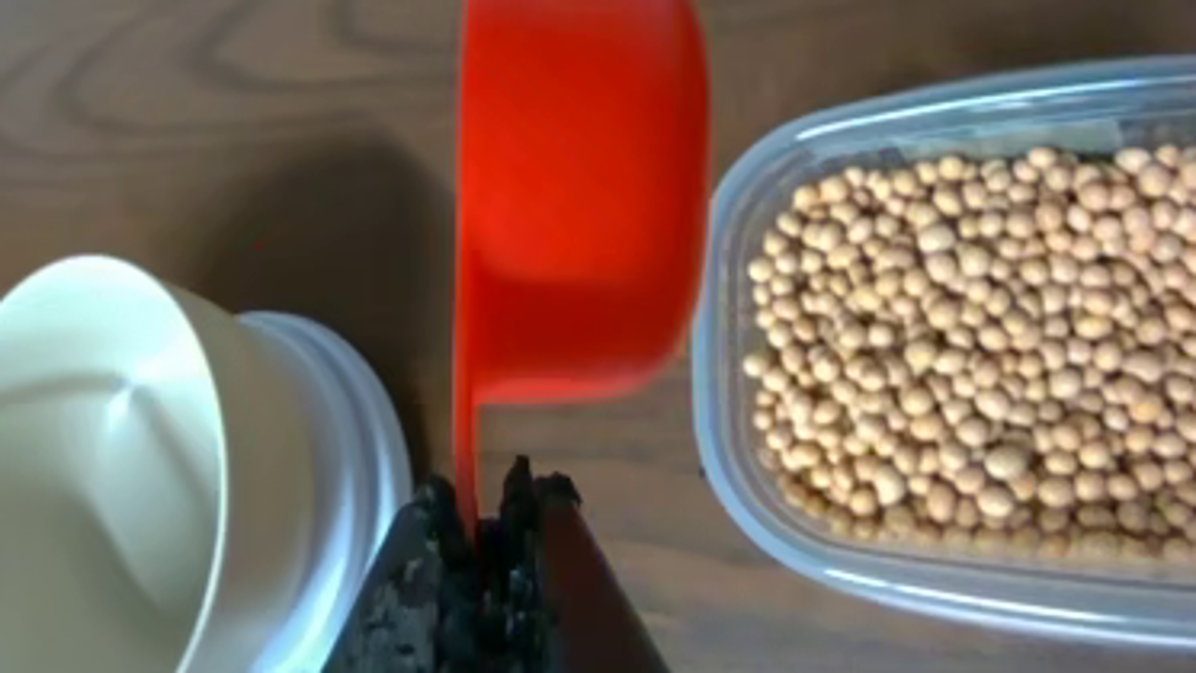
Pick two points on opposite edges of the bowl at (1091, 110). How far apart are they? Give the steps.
Real size ≈ 12.1 cm
Edge pixels: (1093, 65), (1093, 639)
Size in pixels = 639 - 65 = 574 px
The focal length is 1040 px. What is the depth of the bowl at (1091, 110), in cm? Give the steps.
Depth = focal length × real size / size in pixels = 1040 × 12.1 / 574 = 21.9 cm
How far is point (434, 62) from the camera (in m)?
0.432
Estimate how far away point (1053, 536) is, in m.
0.228
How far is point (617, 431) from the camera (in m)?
0.351
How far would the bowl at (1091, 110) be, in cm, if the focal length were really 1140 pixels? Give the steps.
Depth = focal length × real size / size in pixels = 1140 × 12.1 / 574 = 24.0 cm
